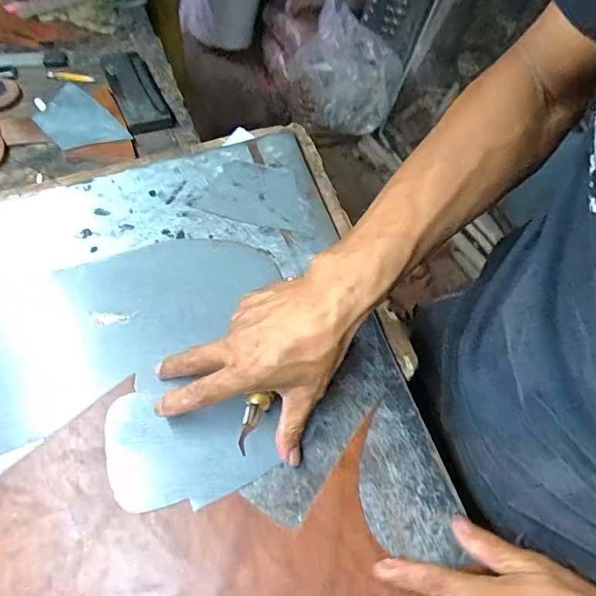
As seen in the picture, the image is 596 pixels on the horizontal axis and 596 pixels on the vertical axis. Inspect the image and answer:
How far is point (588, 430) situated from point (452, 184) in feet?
0.59

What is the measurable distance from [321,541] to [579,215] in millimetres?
275

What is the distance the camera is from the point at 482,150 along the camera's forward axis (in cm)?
35.5

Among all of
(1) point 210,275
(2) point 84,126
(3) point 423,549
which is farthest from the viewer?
(2) point 84,126

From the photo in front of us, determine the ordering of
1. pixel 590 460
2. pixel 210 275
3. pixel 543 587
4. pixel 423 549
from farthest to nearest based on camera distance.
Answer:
pixel 210 275 > pixel 423 549 > pixel 543 587 > pixel 590 460

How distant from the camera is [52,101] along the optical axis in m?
0.61

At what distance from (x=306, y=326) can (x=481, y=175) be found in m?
0.17

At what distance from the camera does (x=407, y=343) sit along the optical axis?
17.55 inches

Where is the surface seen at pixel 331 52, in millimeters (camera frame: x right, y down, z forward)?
(113, -823, 1693)

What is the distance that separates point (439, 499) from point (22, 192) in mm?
490

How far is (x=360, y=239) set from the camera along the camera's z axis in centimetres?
36.1

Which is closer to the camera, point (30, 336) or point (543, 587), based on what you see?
point (543, 587)

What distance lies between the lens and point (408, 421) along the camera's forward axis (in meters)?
0.41

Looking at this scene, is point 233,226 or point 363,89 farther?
point 363,89

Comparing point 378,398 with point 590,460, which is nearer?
point 590,460

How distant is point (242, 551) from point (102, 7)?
774 millimetres

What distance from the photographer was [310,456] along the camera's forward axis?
39.8cm

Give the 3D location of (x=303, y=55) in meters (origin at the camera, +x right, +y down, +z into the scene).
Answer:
(0.018, -0.857, 1.781)

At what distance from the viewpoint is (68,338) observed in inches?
17.41

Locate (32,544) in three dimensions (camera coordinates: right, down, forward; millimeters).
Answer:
(-187, 173, 355)

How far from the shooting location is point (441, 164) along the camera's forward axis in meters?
0.36

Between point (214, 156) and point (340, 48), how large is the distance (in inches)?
53.51

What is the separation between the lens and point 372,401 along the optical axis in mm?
420
